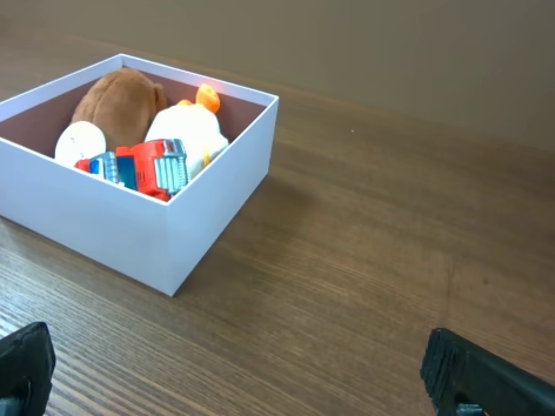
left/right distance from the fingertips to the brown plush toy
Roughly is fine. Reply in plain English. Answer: Looks like 0.11 m left.
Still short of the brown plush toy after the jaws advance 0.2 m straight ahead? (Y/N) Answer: Y
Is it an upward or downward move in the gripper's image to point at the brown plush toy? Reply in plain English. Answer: Up, toward the brown plush toy.
